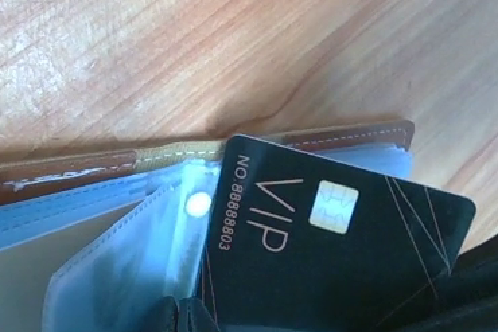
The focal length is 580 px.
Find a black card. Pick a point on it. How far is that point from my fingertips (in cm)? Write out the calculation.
Where the fingertips would meet: at (174, 299), depth: about 14.9 cm
Black card: at (335, 239), depth: about 13.1 cm
Forward = object depth - fingertip depth = 13.1 - 14.9 = -1.8 cm
Right of the fingertips: about 3.6 cm
Down from the fingertips: about -1.6 cm
Total distance = sqrt(forward^2 + right^2 + down^2) = sqrt((-1.8)^2 + 3.6^2 + (-1.6)^2) = 4.3 cm
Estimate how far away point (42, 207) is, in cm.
11.2
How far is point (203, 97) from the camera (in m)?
0.128
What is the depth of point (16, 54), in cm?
10.0
